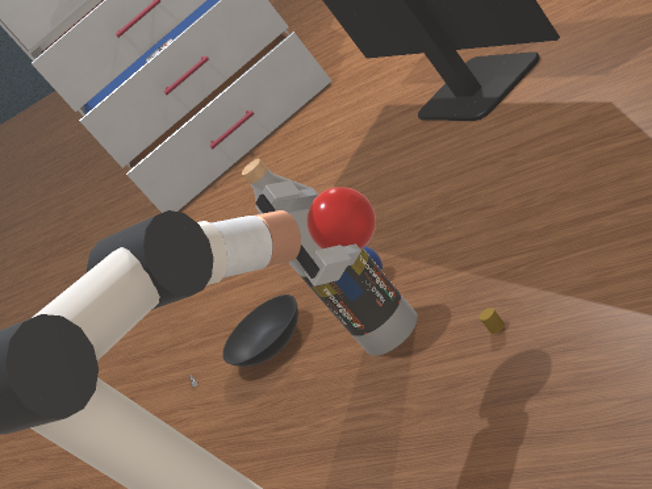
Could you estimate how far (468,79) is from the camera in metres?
1.919

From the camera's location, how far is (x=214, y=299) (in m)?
2.008

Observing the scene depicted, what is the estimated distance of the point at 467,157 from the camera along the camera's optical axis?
1778 millimetres

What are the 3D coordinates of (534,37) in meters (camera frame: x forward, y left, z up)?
(1.696, -0.321, 0.319)

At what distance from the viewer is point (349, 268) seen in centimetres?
141.9

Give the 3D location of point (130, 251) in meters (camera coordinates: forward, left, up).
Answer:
(1.018, 0.182, -0.007)

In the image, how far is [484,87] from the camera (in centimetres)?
192.3

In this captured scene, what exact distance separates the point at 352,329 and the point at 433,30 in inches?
25.50

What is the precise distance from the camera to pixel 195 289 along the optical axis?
103.8cm

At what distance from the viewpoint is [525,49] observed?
196.3 centimetres

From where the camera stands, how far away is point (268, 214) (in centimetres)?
115.0

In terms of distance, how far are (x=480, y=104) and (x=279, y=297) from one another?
489mm

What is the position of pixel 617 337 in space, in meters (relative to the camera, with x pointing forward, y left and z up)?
(1.190, -0.317, -0.101)

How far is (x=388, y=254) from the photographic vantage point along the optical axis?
66.69 inches

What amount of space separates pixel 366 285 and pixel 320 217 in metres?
0.260
